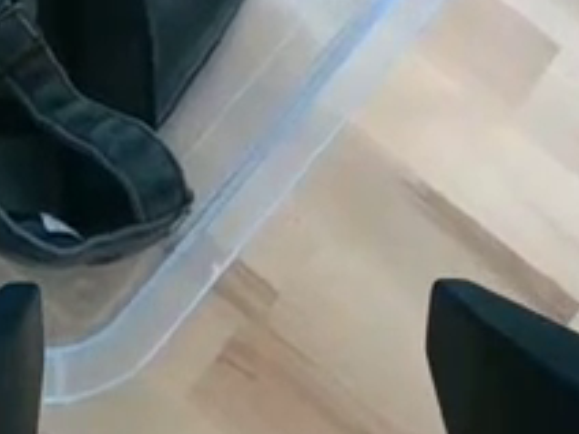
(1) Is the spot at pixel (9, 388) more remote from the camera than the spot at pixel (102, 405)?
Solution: no
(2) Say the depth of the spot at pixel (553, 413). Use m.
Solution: 0.082 metres
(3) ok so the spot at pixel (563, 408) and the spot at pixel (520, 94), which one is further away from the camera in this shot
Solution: the spot at pixel (520, 94)
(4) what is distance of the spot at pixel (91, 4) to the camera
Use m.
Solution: 0.347 metres
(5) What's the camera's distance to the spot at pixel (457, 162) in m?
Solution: 0.392 metres
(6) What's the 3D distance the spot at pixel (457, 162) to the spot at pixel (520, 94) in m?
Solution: 0.043 metres
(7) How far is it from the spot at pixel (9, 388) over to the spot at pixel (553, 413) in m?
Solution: 0.051 metres
